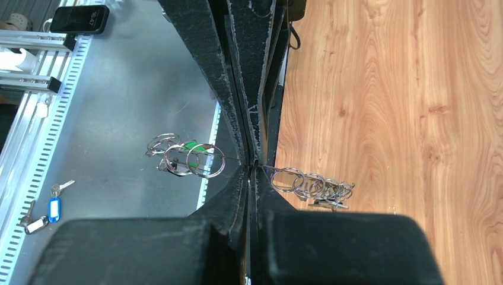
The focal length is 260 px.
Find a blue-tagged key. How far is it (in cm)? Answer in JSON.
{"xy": [54, 202], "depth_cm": 50.0}
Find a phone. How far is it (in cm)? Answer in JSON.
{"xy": [78, 19], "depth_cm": 61.0}
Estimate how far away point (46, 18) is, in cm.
179.6
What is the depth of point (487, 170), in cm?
42.4
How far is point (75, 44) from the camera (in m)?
0.607
